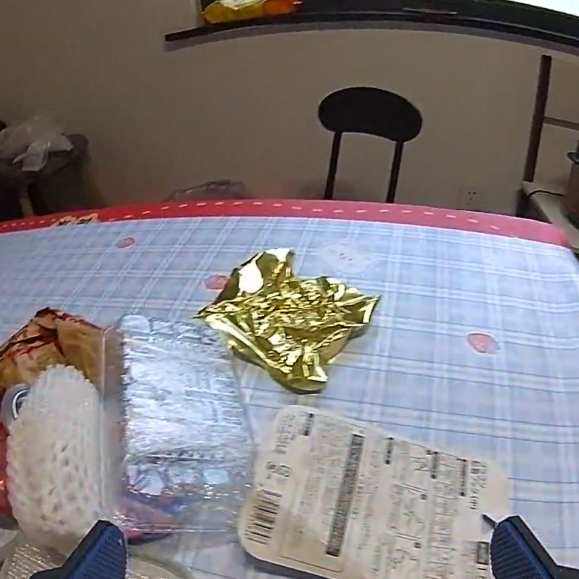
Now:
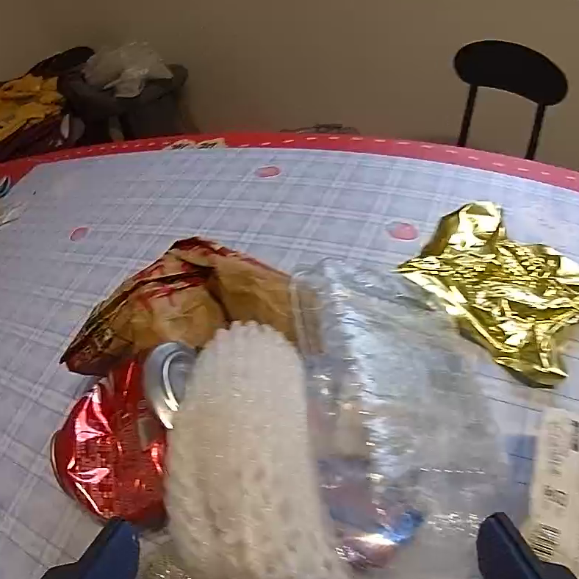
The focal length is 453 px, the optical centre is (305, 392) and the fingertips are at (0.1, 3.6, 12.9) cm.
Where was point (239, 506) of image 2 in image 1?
[41, 478]
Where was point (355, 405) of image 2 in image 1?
[123, 416]
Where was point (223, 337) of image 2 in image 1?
[42, 376]
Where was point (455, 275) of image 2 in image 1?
[243, 314]
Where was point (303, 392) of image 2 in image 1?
[93, 409]
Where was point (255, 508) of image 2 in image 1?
[50, 479]
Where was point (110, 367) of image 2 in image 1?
out of view
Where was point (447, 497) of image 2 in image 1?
[192, 478]
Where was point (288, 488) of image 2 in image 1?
[71, 468]
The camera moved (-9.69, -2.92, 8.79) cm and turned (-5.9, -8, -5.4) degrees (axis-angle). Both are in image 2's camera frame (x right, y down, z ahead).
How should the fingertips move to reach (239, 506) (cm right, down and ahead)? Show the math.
Match in image 1: (41, 478)
Lens distortion: too large to triangulate
Depth by eye: about 15.7 cm
Right of the camera = (x - centre x) * depth / focal length = (239 - 305) * 15.7 / 453 = -2.3 cm
Down from the camera = (y - centre y) * depth / focal length = (506 - 392) * 15.7 / 453 = 4.0 cm
Offset = (right, down, depth) - fingertips = (-2.3, 4.0, 15.7) - (0.1, 3.6, 12.9) = (-2.4, 0.4, 2.8) cm
Between the fingers? no
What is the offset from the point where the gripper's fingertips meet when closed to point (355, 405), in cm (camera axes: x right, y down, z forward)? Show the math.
Match in image 1: (123, 416)
Lens distortion: too large to triangulate
Depth by eye: about 19.1 cm
Right of the camera = (x - centre x) * depth / focal length = (355 - 305) * 19.1 / 453 = 2.1 cm
Down from the camera = (y - centre y) * depth / focal length = (405 - 392) * 19.1 / 453 = 0.5 cm
Offset = (right, down, depth) - fingertips = (2.1, 0.5, 19.1) - (0.1, 3.6, 12.9) = (2.0, -3.1, 6.2) cm
Between the fingers? no
